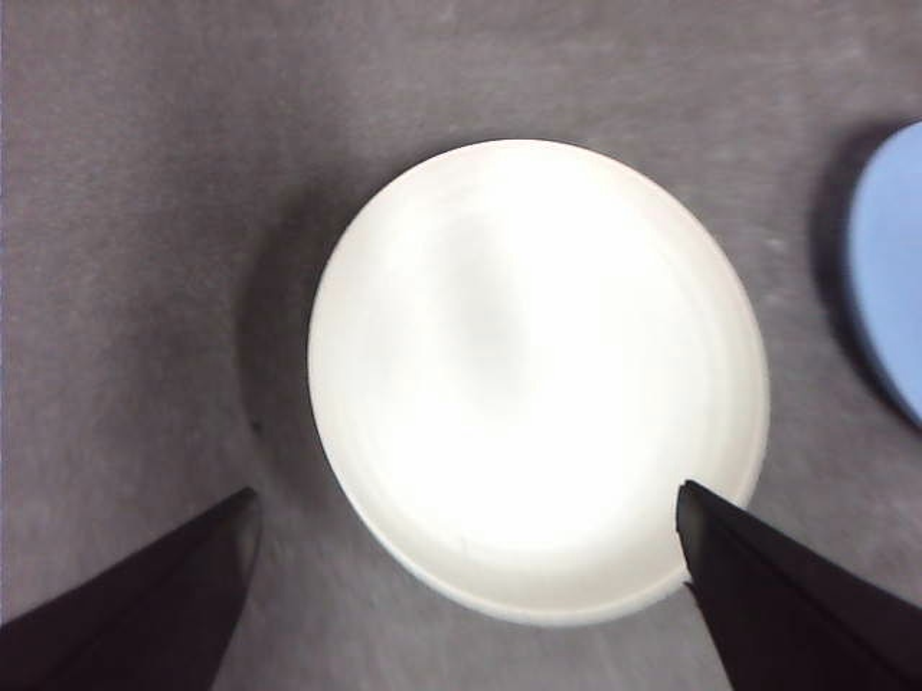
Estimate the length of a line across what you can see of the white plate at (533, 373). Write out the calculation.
Real size ≈ 20.7 cm
Opposite edges: (396, 559), (676, 200)
Size in pixels = √((676 − 396)² + (559 − 200)²) = 455 px
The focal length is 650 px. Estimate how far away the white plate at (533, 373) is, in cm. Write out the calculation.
Distance = focal length × real size / size in pixels = 650 × 20.7 / 455 = 29.6 cm
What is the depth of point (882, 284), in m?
0.347
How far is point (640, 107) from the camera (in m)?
0.348
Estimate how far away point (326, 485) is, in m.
0.271
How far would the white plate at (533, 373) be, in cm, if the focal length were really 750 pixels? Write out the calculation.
Distance = focal length × real size / size in pixels = 750 × 20.7 / 455 = 34.1 cm
